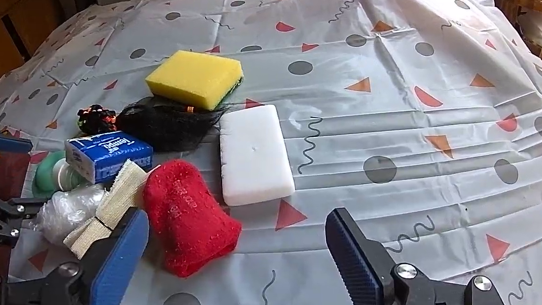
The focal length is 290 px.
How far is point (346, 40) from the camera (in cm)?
37.0
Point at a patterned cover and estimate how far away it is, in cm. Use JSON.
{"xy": [464, 153], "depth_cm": 21.4}
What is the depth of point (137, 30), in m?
0.53
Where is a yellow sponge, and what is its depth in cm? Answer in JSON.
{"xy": [195, 79], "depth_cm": 32.5}
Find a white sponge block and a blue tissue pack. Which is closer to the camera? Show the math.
White sponge block: pixel (252, 147), depth ≈ 25.2 cm
Blue tissue pack: pixel (97, 157), depth ≈ 22.4 cm
Depths: 22.4 < 25.2
Answer: blue tissue pack
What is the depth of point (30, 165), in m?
0.33
